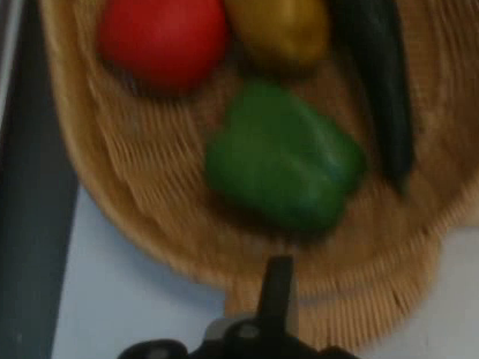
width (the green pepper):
8.2 centimetres
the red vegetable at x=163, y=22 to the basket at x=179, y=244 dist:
12.7 centimetres
